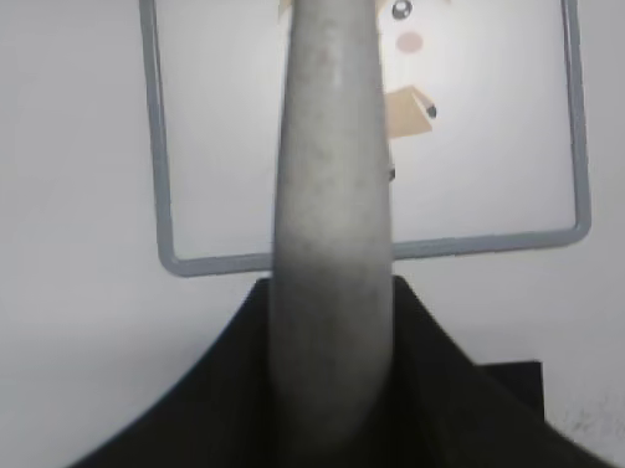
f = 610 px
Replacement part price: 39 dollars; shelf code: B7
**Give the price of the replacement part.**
39 dollars

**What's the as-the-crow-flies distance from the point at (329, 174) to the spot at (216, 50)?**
About 243mm.

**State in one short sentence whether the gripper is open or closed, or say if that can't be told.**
It can't be told from this photo whether the gripper is open or closed.

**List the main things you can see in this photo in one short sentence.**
A blurry long grey object, a white panel with a grey border, a few small tan, pink and dark shapes, and black parts at the bottom are in view on a pale surface.

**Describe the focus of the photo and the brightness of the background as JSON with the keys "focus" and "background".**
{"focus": "blurry", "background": "bright"}

